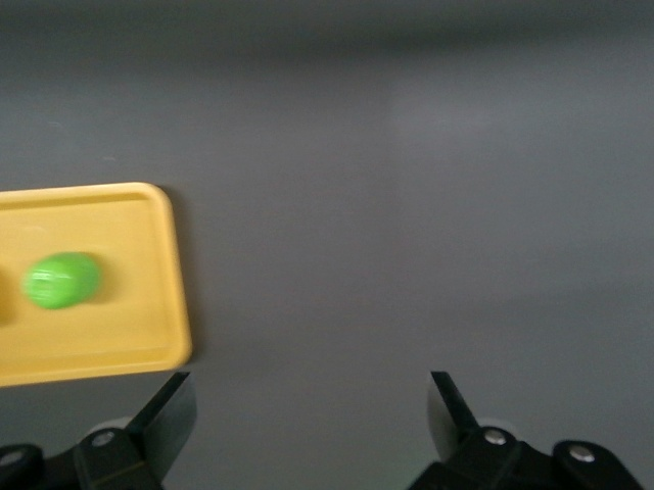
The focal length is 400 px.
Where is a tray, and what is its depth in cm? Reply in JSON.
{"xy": [130, 329], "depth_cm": 56.7}
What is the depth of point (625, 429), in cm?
66.0
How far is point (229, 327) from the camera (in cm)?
58.0
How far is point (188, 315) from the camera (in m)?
0.57
